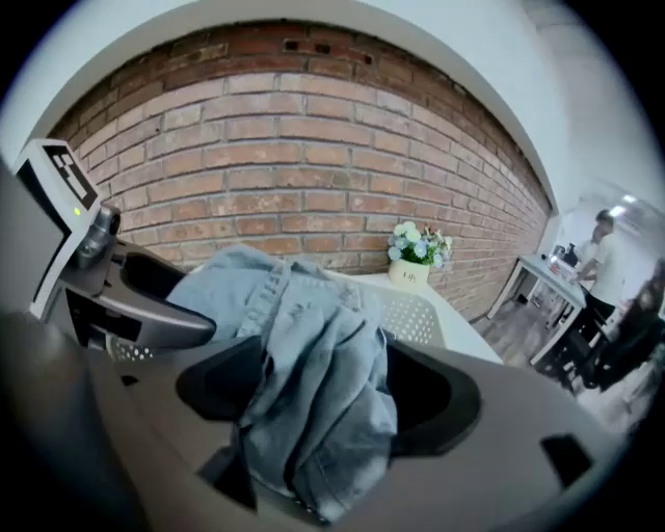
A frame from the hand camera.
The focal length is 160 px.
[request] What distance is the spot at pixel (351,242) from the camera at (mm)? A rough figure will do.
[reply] ~464 millimeters
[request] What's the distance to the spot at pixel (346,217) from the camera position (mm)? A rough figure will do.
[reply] ~422 millimeters
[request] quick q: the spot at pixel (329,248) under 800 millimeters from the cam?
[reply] Yes
